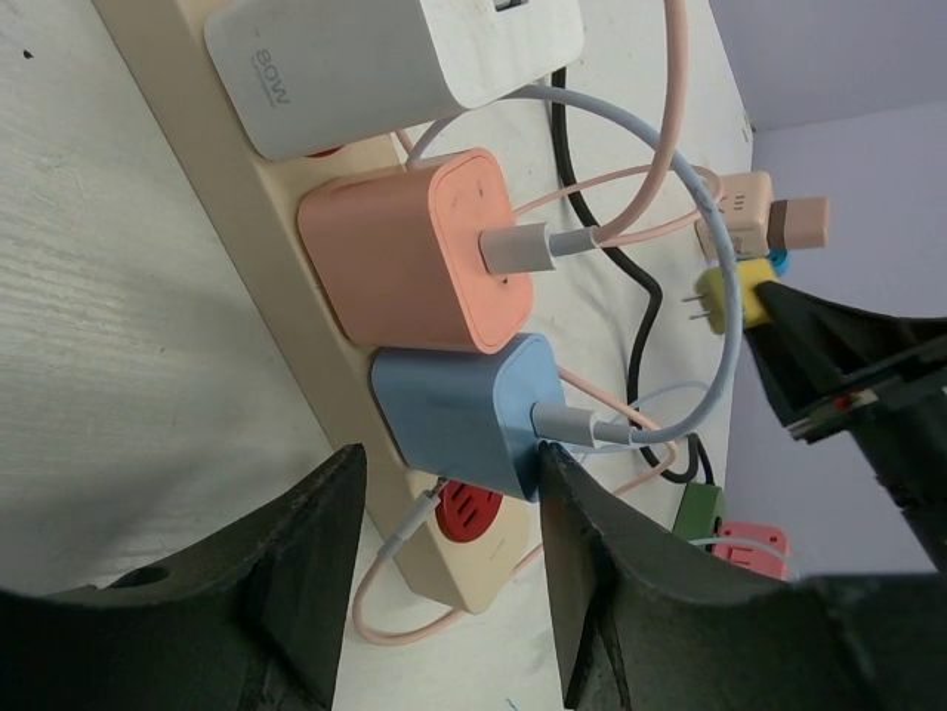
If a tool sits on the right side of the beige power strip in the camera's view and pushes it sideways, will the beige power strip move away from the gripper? yes
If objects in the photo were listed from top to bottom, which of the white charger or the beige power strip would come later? the beige power strip
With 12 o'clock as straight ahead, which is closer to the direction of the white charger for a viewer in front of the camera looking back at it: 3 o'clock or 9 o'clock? 3 o'clock
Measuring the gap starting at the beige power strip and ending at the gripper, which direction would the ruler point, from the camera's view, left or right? right
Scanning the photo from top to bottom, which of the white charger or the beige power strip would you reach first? the white charger
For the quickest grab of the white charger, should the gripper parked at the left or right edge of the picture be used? left
